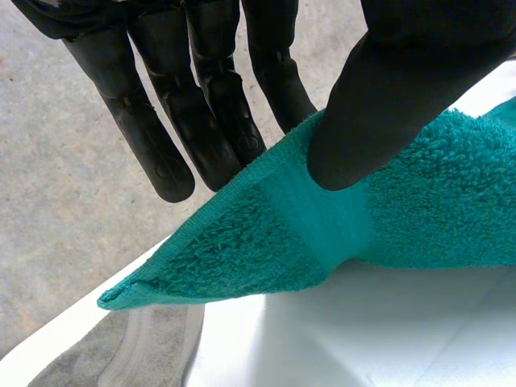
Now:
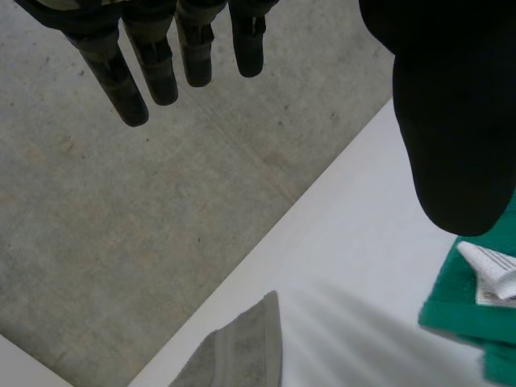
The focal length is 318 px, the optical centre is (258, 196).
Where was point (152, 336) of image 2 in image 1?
[59, 295]
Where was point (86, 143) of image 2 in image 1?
[19, 64]
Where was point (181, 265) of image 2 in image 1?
[106, 224]
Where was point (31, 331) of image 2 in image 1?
out of view
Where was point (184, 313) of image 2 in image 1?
[100, 275]
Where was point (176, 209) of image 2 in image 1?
[114, 163]
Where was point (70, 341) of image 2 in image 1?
out of view
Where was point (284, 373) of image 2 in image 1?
[201, 345]
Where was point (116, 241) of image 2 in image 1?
[35, 184]
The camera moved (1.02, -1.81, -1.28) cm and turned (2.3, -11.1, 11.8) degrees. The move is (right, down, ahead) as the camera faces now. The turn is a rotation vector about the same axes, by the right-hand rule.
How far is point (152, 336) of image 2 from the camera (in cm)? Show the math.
Match in image 1: (59, 295)
Lens distortion: small
Corrected for the turn = (59, 295) rotated by (-2.3, 11.1, -11.8) degrees = (157, 330)
Parallax in y = 330 − 336 = -6 px, too small to triangulate
Depth by eye ≈ 64.5 cm
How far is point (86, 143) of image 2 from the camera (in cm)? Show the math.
Match in image 1: (19, 64)
Lens distortion: small
Corrected for the turn = (19, 64) rotated by (-2.3, 11.1, -11.8) degrees = (89, 132)
Parallax in y = 132 − 143 = -11 px
Pixels from centre = 132 − 196 = -64 px
Depth = (focal length × move down − pixels from centre × move ahead) ÷ parallax = (318 × (-1.81) − (-64) × (-1.28)) ÷ (-11) = (-575.58 − 81.92) ÷ (-11) = -657.5 ÷ (-11) = 59.8 cm
